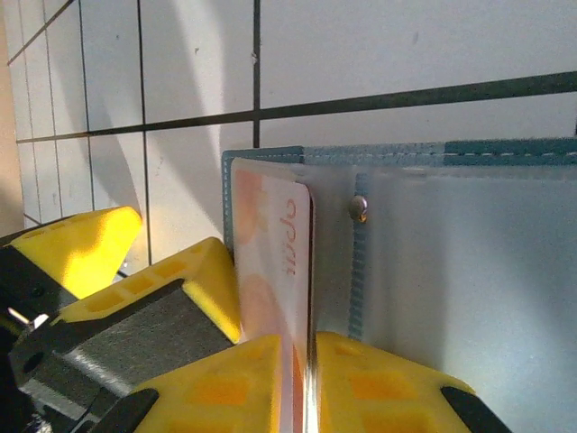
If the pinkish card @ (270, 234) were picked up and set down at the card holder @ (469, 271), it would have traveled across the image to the right.
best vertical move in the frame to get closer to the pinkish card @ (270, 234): up
